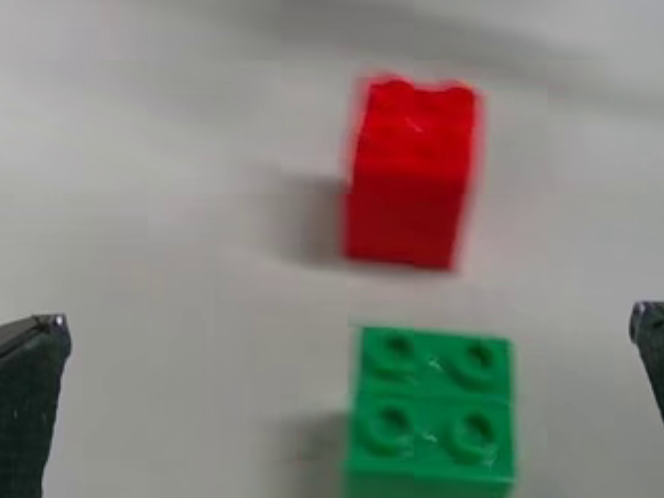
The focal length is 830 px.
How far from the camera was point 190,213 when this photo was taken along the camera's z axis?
0.217 m

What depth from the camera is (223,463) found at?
17.0cm

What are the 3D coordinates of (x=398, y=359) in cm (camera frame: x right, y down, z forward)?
(1.2, 2.0, 14.8)

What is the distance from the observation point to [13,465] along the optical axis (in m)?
0.079

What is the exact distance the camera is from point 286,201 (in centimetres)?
22.0

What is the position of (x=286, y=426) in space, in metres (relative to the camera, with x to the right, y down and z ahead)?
(-0.010, 0.039, 0.177)

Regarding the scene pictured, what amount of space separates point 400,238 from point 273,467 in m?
0.063

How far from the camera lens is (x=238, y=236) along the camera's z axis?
0.696ft

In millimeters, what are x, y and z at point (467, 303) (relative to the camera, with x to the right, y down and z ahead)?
(33, 13, 202)

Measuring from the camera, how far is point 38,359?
8.9 cm

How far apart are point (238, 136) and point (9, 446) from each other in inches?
6.53

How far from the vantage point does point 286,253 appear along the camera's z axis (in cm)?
20.9

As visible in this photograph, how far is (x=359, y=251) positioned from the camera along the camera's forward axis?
0.205 m

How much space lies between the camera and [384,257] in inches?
8.04
